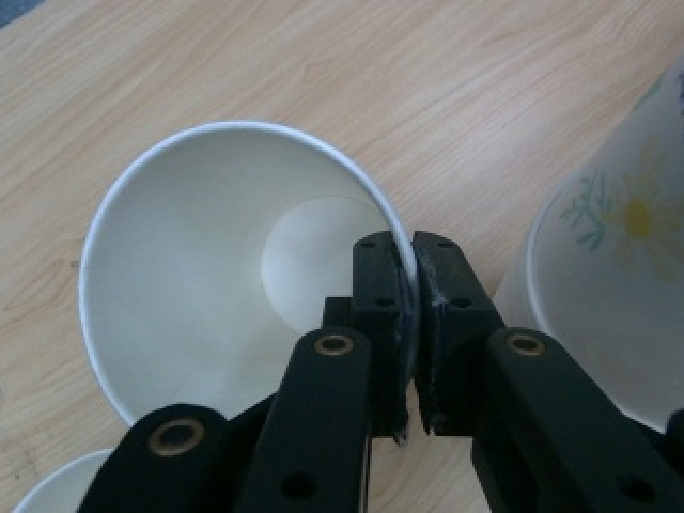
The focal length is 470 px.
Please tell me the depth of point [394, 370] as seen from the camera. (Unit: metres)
0.079 metres.
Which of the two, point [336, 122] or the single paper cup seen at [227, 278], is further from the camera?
Point [336, 122] is more distant.
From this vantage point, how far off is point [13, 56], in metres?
Around 0.312 metres.
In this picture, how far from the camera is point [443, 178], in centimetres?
Point [443, 178] sits about 22.6 centimetres away.
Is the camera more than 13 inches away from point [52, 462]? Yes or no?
no
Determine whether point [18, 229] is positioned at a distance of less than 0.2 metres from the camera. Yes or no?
no
